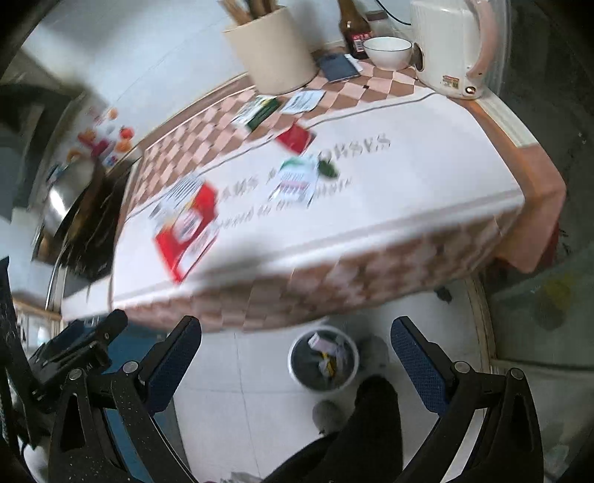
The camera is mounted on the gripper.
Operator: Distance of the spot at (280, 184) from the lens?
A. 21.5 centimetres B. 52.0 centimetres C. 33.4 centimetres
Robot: C.
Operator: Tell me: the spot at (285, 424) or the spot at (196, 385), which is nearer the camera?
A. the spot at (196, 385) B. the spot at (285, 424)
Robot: B.
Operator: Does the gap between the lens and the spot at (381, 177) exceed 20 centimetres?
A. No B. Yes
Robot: B.
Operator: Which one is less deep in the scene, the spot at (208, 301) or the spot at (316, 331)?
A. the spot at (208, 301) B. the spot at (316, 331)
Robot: A.
